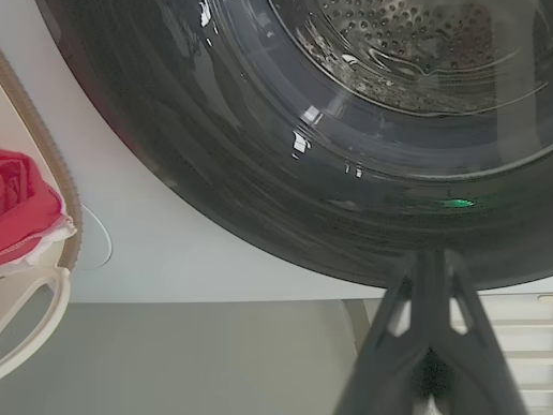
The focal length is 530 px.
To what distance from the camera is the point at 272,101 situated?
0.444 metres

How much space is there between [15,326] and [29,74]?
8.38 inches

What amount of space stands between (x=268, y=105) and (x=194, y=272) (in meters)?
0.197

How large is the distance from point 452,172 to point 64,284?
0.352 metres

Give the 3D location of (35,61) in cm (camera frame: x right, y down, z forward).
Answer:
(-18.5, -11.6, 47.9)

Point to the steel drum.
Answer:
(407, 35)

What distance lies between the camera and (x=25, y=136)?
50.3 cm

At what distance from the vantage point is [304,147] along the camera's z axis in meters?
0.450

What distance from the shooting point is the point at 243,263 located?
1.708 feet

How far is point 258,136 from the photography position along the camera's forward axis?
44.3 centimetres

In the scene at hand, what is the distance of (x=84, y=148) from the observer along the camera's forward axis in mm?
513

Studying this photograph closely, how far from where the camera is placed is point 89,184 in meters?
0.535

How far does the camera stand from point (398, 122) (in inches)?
17.22

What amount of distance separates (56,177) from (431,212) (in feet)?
1.075

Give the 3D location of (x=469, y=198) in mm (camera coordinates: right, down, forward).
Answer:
(162, -8, 422)
